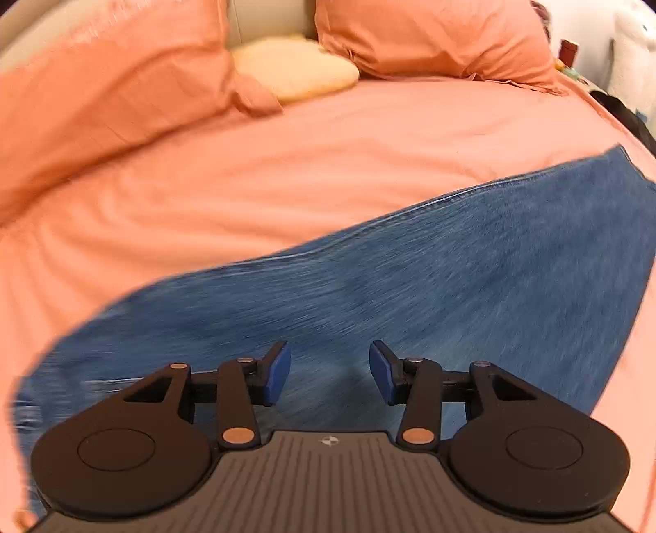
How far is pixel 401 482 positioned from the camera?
48mm

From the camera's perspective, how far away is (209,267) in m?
0.263

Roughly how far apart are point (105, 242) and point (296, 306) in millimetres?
256

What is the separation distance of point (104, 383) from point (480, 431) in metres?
0.251

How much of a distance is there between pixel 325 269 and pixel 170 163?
0.287m

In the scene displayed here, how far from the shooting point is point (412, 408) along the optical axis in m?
0.072

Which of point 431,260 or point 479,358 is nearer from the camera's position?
point 479,358

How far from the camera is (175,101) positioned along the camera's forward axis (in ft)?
1.177

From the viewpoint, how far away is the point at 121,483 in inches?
1.49

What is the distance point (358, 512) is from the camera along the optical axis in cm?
4.1

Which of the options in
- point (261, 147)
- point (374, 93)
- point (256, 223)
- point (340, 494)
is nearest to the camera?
point (340, 494)

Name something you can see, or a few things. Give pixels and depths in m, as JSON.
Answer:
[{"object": "cream cushion", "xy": [295, 69], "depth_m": 0.422}]

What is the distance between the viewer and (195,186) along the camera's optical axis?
0.327m

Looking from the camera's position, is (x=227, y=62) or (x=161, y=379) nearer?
(x=161, y=379)

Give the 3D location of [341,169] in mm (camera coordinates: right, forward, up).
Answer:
(11, 325, 118)

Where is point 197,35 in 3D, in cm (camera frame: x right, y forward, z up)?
(-21.0, 33.3, 37.6)

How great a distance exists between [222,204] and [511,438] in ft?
1.041

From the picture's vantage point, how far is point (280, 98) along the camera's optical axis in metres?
0.412
